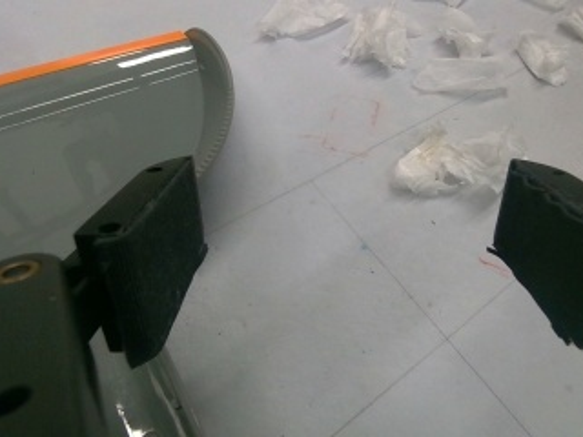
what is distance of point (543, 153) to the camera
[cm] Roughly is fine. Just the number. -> 20
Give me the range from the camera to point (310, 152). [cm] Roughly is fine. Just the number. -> 20
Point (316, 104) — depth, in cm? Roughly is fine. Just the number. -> 22
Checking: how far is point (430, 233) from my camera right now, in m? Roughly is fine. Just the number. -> 0.18
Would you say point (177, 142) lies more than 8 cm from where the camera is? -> yes
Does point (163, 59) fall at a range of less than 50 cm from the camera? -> yes
